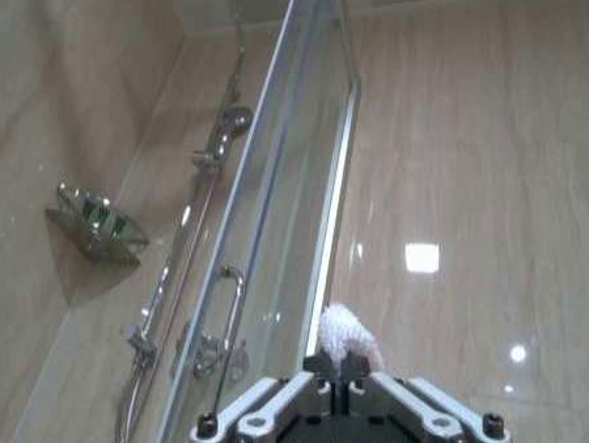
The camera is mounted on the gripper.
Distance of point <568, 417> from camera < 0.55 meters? no
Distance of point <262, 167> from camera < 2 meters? yes
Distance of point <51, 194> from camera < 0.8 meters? no
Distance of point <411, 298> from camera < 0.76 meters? no
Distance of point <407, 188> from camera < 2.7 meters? yes
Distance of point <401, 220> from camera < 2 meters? yes
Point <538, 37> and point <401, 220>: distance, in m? roughly 0.73 meters
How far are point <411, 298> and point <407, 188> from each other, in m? roughly 0.28 meters
